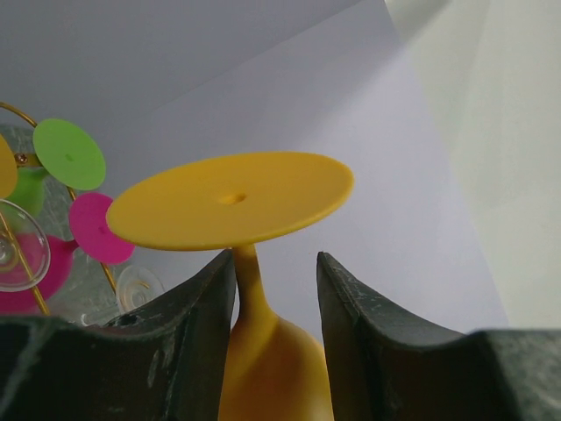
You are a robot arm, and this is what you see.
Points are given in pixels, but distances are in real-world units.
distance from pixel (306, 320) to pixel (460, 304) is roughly 42.4 cm
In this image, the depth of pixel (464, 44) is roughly 89.2 cm.
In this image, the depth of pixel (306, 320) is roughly 92.8 cm.
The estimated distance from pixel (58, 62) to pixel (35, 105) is 15.0 cm.
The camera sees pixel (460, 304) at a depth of 92.9 cm.
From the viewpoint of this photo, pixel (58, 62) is 60.6 cm away.
